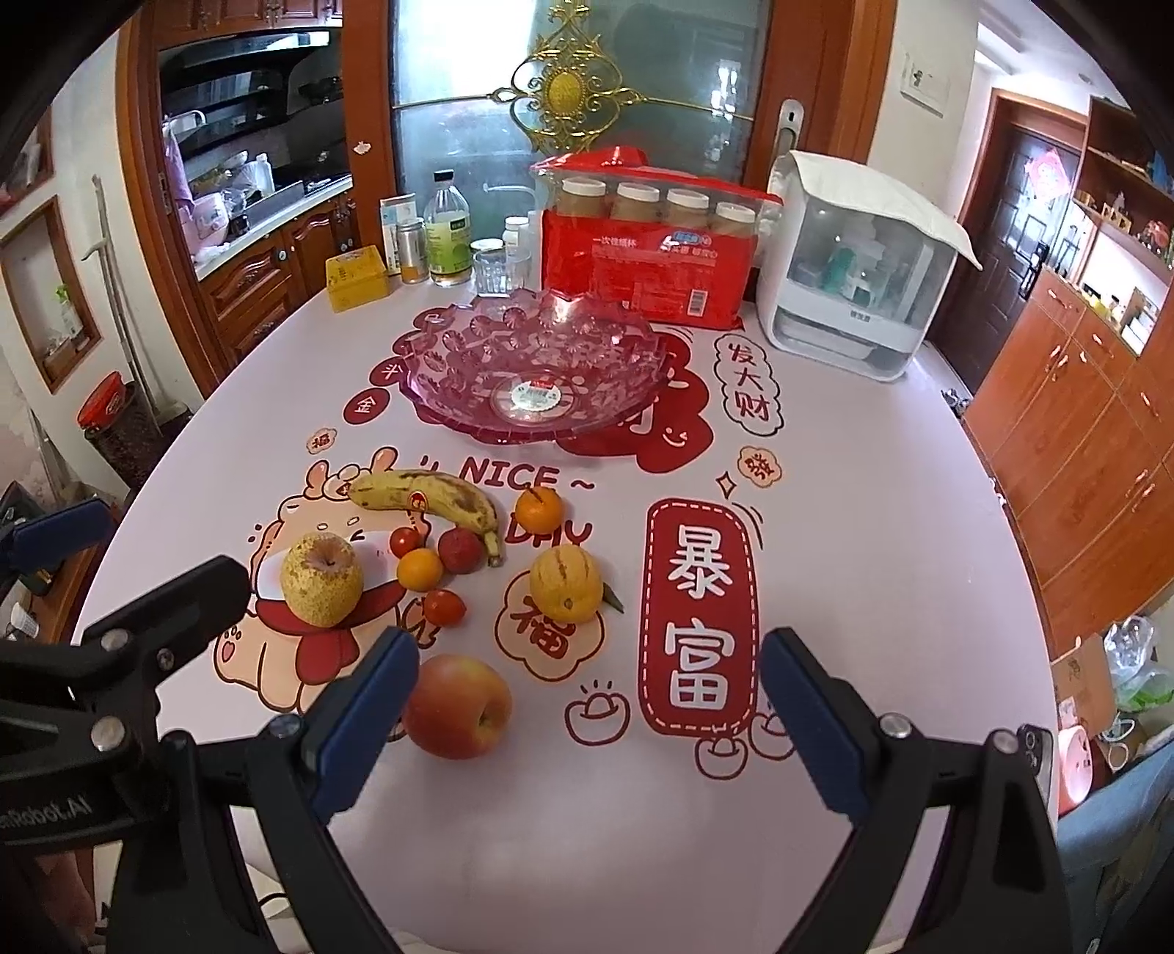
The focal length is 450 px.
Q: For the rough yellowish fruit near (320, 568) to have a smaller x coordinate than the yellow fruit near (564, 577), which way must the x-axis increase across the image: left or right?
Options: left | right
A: right
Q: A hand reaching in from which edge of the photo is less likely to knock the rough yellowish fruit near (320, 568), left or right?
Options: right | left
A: right
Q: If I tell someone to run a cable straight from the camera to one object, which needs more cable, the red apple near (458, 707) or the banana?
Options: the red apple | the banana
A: the banana
